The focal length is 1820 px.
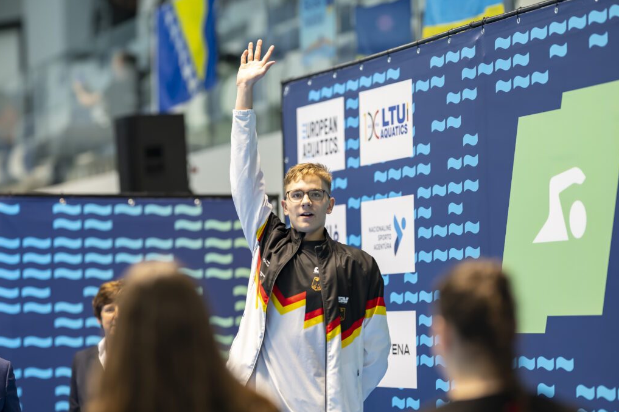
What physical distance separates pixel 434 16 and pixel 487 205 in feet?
15.5

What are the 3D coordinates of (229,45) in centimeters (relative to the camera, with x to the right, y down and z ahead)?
(-80, -162, 1830)

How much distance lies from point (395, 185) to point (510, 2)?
2.78 m

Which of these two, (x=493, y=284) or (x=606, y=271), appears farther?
(x=606, y=271)

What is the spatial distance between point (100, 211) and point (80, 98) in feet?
42.2

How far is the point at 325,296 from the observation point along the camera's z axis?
6840 millimetres

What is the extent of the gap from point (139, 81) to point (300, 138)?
12096 millimetres

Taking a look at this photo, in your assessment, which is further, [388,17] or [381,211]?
[388,17]

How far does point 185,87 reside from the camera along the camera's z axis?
18.9 meters

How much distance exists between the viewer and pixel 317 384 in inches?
268

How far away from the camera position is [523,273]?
7.45 metres

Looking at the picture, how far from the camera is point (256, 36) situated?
17.8 meters

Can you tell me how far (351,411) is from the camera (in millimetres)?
6836

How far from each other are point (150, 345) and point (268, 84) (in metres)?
14.3

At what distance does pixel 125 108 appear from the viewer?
2272cm

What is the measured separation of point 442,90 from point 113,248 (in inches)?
155

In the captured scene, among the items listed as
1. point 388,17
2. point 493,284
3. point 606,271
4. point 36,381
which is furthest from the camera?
point 388,17

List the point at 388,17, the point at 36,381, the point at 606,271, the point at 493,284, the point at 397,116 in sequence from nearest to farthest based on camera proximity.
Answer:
the point at 493,284, the point at 606,271, the point at 397,116, the point at 36,381, the point at 388,17

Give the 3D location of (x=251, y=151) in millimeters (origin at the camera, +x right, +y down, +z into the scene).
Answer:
(-230, -217, 7180)

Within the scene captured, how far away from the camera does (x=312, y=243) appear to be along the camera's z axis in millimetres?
7090

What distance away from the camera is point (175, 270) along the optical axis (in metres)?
3.11

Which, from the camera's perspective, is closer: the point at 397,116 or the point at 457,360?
the point at 457,360

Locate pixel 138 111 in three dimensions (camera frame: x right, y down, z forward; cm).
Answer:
(-207, -114, 2203)
